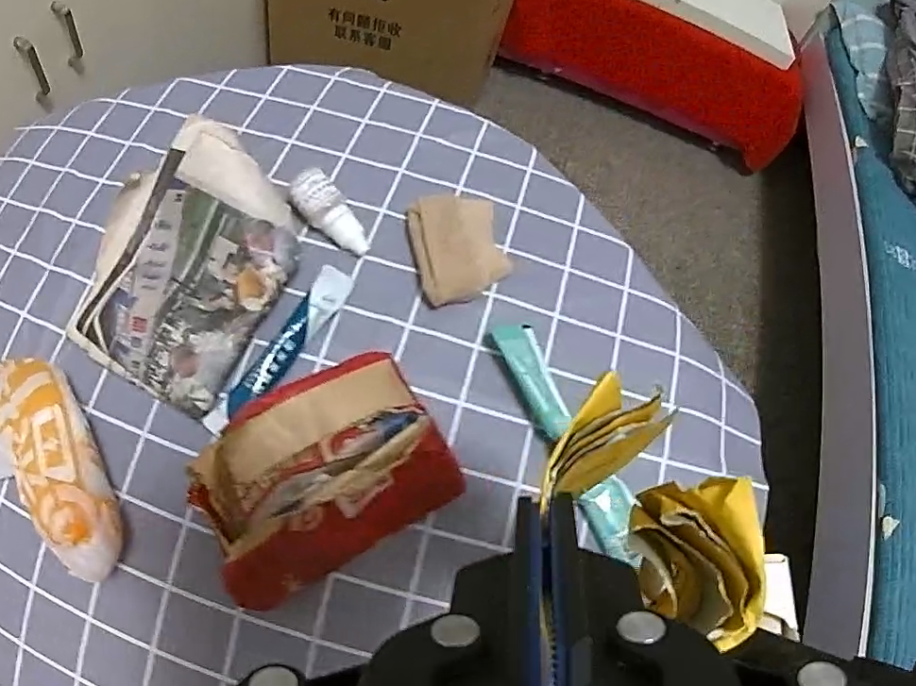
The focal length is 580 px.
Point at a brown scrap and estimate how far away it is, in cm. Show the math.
Location: (453, 252)
Endpoints: (412, 257), (494, 237)
Apparent span = sqrt((494 - 412)^2 + (257 - 237)^2) = 84 px
Real span: about 4.9 cm
Distance from the camera = focal length * real span / apparent span = 580 * 4.9 / 84 = 33.8 cm
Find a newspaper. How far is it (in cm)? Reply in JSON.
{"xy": [184, 276], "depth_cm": 26.2}
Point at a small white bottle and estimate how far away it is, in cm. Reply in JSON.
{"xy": [330, 209], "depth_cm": 29.6}
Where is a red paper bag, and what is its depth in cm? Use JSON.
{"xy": [335, 483], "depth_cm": 22.1}
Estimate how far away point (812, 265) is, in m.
1.450
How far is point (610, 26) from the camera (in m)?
1.172
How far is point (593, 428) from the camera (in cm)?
13.2
